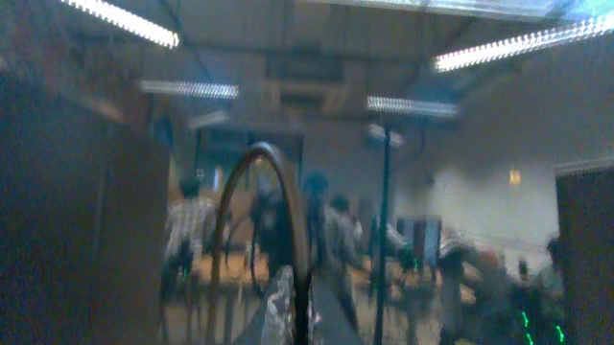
the spot at (302, 118) range from camera = 3.09 meters
the spot at (446, 34) depth (from camera) = 2.76 meters
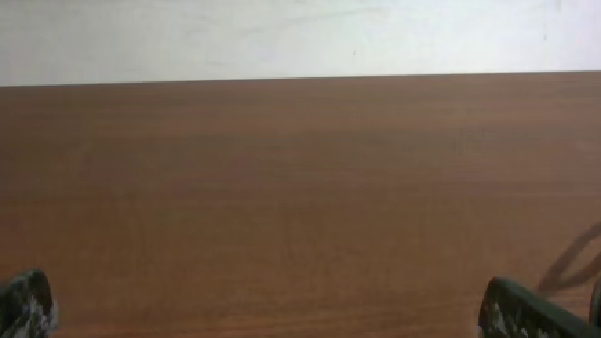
the spot at (229, 94) range from camera = 0.58 meters
the spot at (42, 126) depth (from camera) = 0.50 meters
